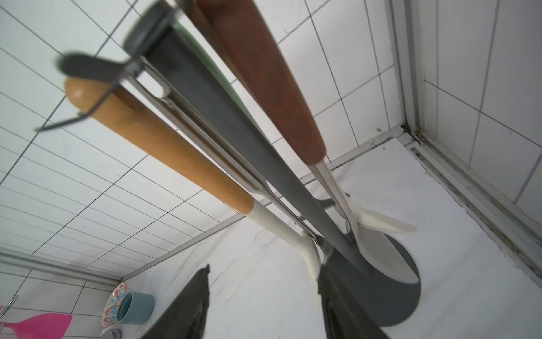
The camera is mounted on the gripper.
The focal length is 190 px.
1. Who is nearer to the camera, the kitchen utensil rack @ (222, 111) or point (127, 154)?
The kitchen utensil rack @ (222, 111)
2. Depth estimate for point (291, 278), please. Answer in centimetres. No need to be exact.
40 centimetres
3. The spatula @ (164, 140) or point (473, 112), farther from camera?
Point (473, 112)
4. distance camera point (320, 231)
Answer in centimetres. No need to be exact.
19 centimetres
5. How far does point (375, 56) lie from the point of view of this shot? Answer in centimetres. No need to be exact.
34 centimetres
